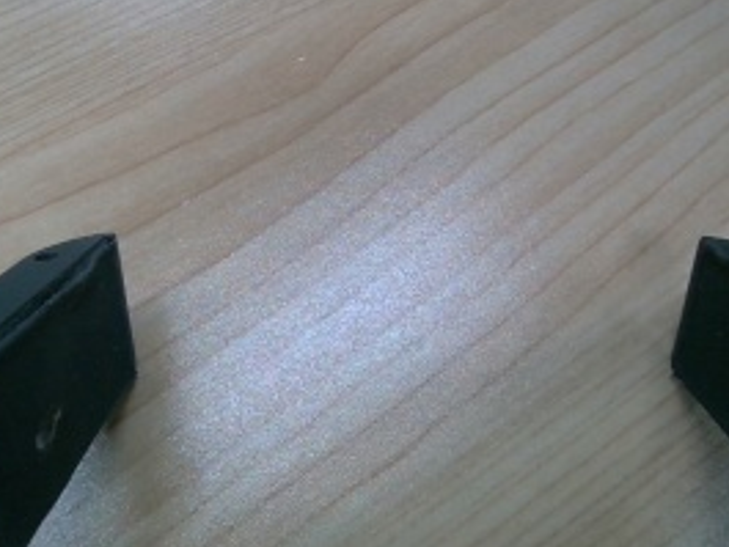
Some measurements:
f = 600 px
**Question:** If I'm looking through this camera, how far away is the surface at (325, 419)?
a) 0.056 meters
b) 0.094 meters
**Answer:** b

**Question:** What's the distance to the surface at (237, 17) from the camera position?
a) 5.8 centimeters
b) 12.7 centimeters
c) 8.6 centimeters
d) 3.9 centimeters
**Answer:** b

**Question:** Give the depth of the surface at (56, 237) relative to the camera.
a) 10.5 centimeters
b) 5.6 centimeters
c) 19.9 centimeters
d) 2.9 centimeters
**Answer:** a

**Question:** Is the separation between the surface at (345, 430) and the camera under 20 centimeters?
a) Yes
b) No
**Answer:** a

